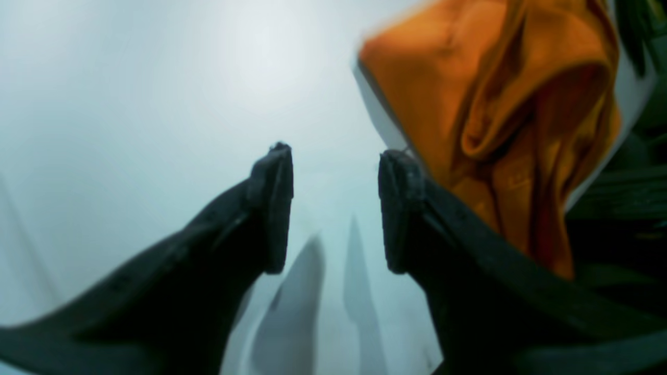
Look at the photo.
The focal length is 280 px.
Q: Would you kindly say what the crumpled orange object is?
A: It looks like a piece of orange cloth, possibly a garment or a towel.
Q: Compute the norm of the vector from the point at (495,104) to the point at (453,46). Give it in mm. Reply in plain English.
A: The direct distance between the point at (495,104) and the point at (453,46) works out to 49 millimetres.
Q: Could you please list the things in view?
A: Orange cloth, pale smooth surface, black gripper fingers.
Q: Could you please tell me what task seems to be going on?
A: The gripper seems to be handling or about to pick up a piece of fabric, perhaps to fold or move it.
